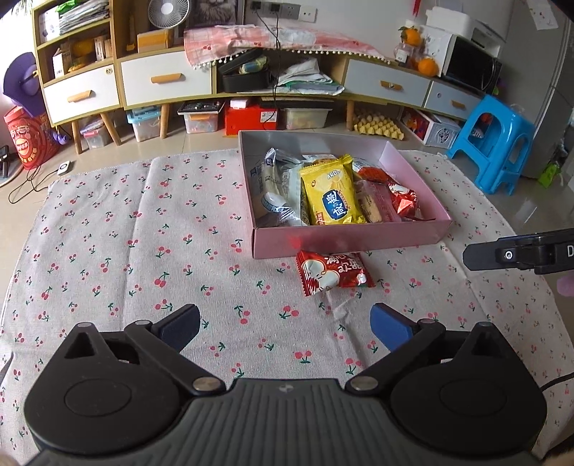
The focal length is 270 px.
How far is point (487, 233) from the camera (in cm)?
34.6
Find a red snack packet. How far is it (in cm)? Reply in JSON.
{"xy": [403, 198], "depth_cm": 29.8}
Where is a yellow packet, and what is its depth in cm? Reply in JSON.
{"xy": [327, 181], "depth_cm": 28.5}
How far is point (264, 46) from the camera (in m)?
0.796
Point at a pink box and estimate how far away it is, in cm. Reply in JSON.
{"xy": [282, 241], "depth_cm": 25.3}
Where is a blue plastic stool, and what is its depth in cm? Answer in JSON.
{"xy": [497, 172], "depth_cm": 96.8}
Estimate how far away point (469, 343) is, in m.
0.069
